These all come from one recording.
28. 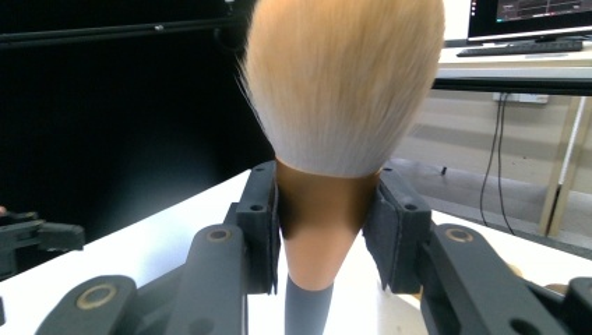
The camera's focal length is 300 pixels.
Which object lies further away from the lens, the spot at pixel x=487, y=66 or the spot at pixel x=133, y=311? The spot at pixel x=487, y=66
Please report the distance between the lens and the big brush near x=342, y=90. 0.064 m
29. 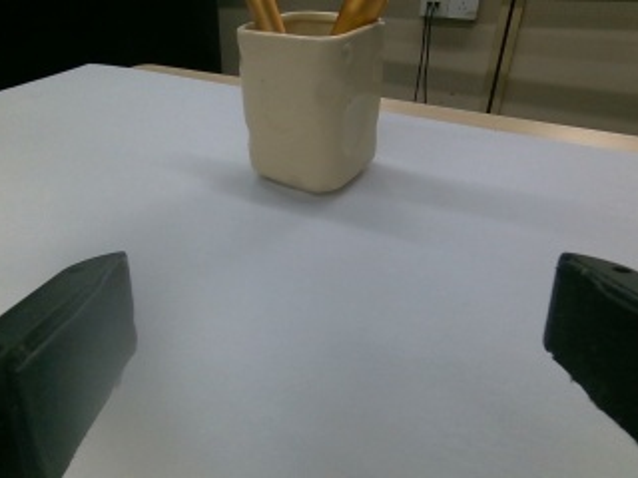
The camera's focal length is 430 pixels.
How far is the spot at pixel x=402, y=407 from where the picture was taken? 0.180 m
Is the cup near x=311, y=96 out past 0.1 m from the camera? Yes
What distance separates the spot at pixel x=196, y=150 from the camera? 0.384 m
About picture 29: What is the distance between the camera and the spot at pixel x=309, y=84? 0.265 m
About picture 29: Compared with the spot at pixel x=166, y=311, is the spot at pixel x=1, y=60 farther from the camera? Yes
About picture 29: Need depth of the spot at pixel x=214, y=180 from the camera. 0.340 m
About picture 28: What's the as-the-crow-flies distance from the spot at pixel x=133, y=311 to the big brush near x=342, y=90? 0.059 m
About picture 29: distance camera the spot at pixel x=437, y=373 0.193 m
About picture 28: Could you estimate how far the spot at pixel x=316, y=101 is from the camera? 0.067 m
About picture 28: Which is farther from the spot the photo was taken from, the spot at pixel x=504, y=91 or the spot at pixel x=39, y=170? The spot at pixel x=39, y=170
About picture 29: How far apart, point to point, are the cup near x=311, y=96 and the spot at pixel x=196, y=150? 0.157 m
